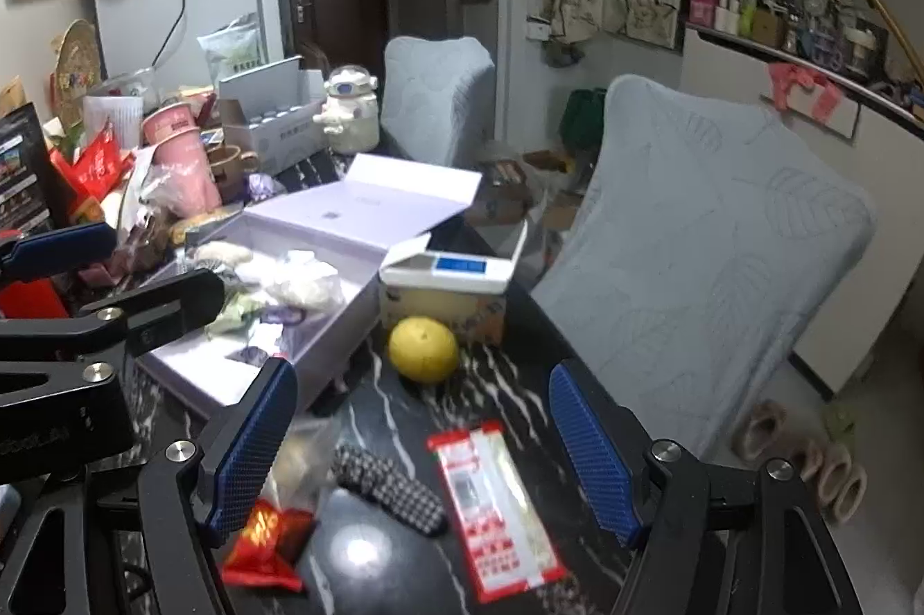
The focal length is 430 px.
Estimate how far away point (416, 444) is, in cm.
30.6
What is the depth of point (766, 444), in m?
0.861
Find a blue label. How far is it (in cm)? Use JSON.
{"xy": [462, 265], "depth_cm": 37.6}
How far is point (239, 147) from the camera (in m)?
0.676
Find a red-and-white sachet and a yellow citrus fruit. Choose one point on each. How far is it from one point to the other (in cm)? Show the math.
Red-and-white sachet: pixel (494, 510), depth: about 24.8 cm
Yellow citrus fruit: pixel (423, 348), depth: about 33.0 cm
Gap across the image: about 11.0 cm
Depth gap = 33.0 - 24.8 = 8.2 cm
Total distance = sqrt(gap across the image^2 + depth gap^2) = sqrt(11.0^2 + 8.2^2) = 13.7 cm
